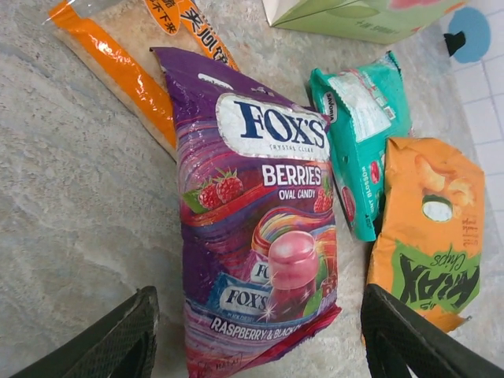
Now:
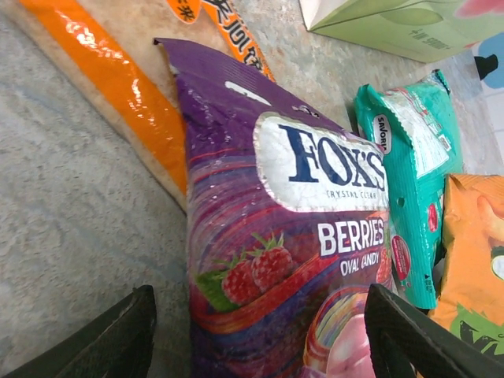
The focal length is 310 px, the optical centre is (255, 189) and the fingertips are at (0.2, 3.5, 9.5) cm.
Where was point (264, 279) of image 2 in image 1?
[225, 195]
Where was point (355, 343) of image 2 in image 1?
[296, 249]
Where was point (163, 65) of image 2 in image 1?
[157, 65]
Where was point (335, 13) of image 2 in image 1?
[290, 12]
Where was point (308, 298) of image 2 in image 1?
[255, 210]
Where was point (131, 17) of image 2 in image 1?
[134, 34]
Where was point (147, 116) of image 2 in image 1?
[148, 98]
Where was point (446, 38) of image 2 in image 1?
[391, 25]
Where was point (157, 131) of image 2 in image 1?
[155, 108]
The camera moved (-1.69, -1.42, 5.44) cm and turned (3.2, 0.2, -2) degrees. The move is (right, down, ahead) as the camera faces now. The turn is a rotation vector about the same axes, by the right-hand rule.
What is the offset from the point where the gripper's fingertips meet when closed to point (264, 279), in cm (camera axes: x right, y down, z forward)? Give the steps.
Match in image 1: (225, 195)
Lens distortion: small
With the camera's turn undone = (225, 195) rotated by (-3.2, -0.2, 2) degrees = (223, 211)
Disparity in y = 211 − 279 = -68 px
Pixels from centre = 211 − 189 = 22 px
Depth = (focal length × move down − pixels from centre × move ahead) ÷ disparity = (310 × (-1.42) − 22 × 5.44) ÷ (-68) = (-440.2 − 119.68) ÷ (-68) = -559.88 ÷ (-68) = 8.2 cm
Right of the camera = (x − centre x) × depth ÷ focal length = (264 − 255) × 8.2 ÷ 310 = 0.2 cm
Down from the camera = (y − centre y) × depth ÷ focal length = (279 − 189) × 8.2 ÷ 310 = 2.4 cm
From the fingertips = (right, down, depth) − fingertips = (0.2, 2.4, 8.2) − (0.2, 3.5, 9.5) = (0.0, -1.1, -1.3) cm
Would closing now pinch that exact spot? maybe
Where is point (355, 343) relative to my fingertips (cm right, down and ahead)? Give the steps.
Match in image 1: (296, 249)
Lens distortion: small
With the camera's turn undone = (296, 249) rotated by (-3.2, -0.2, 2) degrees = (293, 269)
Disparity in y = 269 − 343 = -74 px
Pixels from centre = 269 − 189 = 80 px
Depth = (focal length × move down − pixels from centre × move ahead) ÷ disparity = (310 × (-1.42) − 80 × 5.44) ÷ (-74) = (-440.2 − 435.2) ÷ (-74) = -875.4 ÷ (-74) = 11.8 cm
Right of the camera ≈ 3.9 cm
Down from the camera ≈ 6.0 cm
From the fingertips = (right, down, depth) − fingertips = (3.9, 6.0, 11.8) − (0.2, 3.5, 9.5) = (3.7, 2.5, 2.3) cm
Would closing now pinch that exact spot? no
